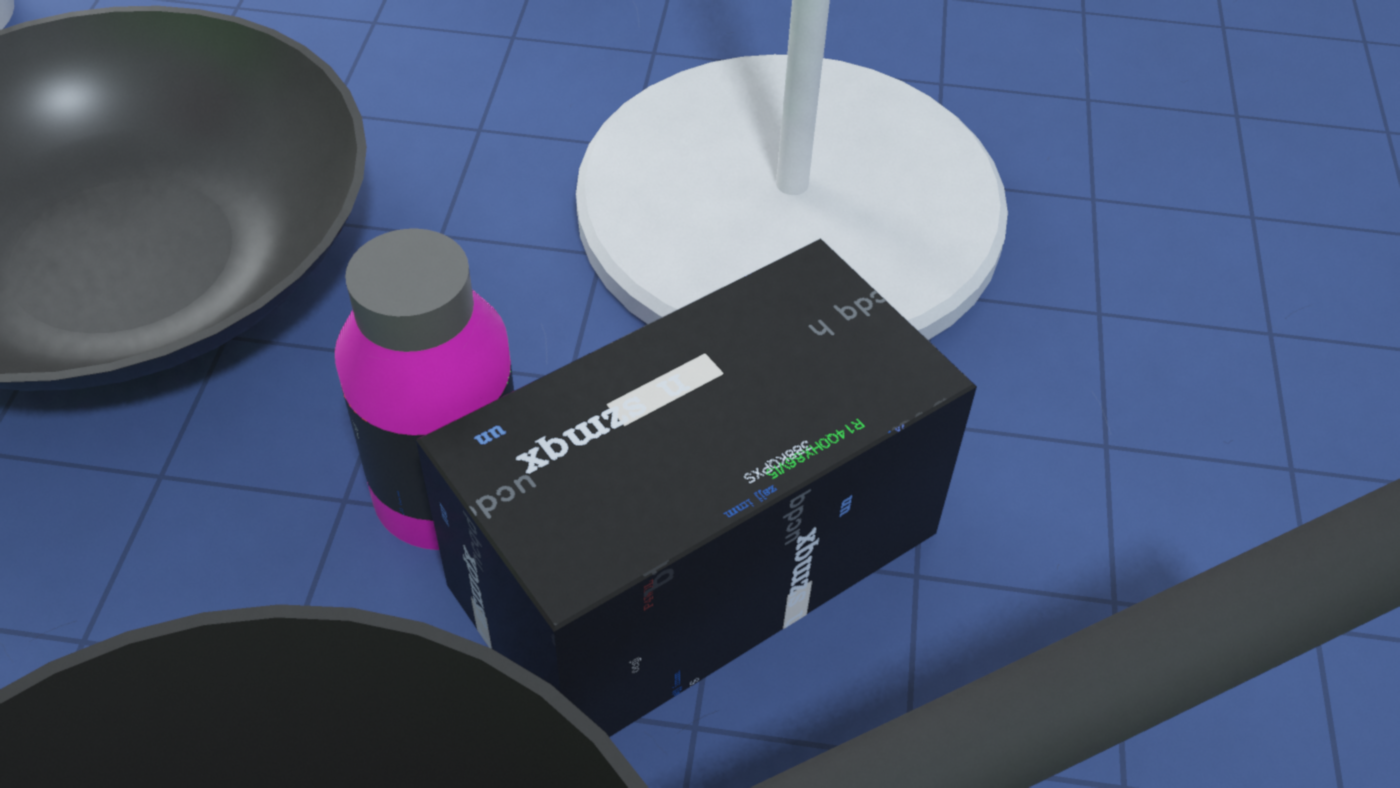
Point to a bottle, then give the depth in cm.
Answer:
(414, 364), 35.2 cm

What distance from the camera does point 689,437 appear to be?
1.140 feet

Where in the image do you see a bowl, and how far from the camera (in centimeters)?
[159,187], 49.2 centimeters

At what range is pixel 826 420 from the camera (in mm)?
352

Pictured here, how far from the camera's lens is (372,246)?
35.5 cm

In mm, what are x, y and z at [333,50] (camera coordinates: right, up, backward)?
(-141, 133, -549)

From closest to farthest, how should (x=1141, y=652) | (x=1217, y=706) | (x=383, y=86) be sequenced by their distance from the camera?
(x=1141, y=652) → (x=1217, y=706) → (x=383, y=86)

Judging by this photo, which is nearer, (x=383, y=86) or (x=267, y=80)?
(x=267, y=80)

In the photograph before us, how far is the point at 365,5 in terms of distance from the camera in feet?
1.861

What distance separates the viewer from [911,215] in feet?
1.570

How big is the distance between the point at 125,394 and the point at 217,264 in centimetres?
5.6

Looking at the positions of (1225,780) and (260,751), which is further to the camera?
(1225,780)

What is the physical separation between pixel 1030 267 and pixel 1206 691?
23.9 centimetres

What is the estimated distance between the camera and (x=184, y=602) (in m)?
0.393

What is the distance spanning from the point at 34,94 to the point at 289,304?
12.6 cm

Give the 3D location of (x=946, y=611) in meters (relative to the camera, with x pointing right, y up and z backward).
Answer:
(0.069, -0.061, -0.398)

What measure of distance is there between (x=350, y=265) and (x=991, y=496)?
0.648ft

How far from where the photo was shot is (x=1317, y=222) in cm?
50.2

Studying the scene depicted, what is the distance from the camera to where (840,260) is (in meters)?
0.387
